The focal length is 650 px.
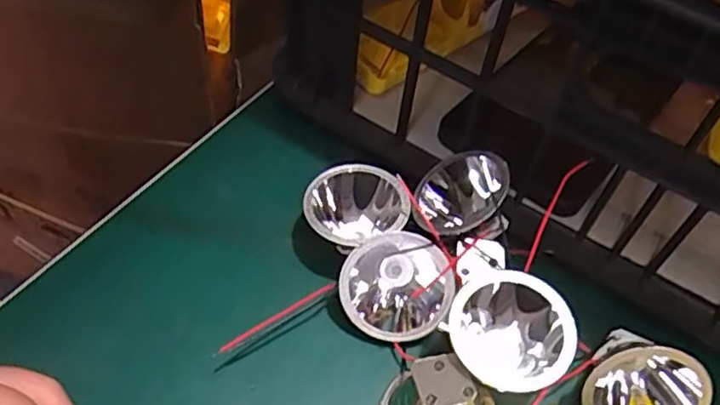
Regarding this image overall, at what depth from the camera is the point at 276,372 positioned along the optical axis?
257mm

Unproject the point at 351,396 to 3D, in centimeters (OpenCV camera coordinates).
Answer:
(-0.3, 7.6, 25.5)

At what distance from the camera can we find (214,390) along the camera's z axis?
24.9cm

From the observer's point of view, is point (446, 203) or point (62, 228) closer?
point (446, 203)

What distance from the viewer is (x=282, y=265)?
0.943 ft

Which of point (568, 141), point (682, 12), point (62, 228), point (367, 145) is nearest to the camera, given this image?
point (682, 12)

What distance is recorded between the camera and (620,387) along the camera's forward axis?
25.7 cm

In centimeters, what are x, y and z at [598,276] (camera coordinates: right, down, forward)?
(10.7, 3.3, 29.2)

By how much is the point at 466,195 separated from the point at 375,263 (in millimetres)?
53

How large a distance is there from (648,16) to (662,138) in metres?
0.052

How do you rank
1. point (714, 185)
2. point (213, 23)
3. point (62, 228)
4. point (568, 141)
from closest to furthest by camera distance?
1. point (714, 185)
2. point (568, 141)
3. point (213, 23)
4. point (62, 228)

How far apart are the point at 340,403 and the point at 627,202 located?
16.2 centimetres

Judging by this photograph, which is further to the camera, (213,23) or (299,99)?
(213,23)

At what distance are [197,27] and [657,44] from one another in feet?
1.160

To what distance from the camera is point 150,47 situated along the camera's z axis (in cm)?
48.7

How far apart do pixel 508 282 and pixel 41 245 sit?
708 millimetres

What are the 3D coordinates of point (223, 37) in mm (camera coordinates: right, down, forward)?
(-109, -132, 516)

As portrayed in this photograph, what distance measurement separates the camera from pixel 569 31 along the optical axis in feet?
0.751

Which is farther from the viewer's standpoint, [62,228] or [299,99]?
[62,228]

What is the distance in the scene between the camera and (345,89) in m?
0.332

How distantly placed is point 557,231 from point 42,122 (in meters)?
0.484

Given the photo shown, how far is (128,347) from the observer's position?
0.256m

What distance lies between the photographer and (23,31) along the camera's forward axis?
494 millimetres
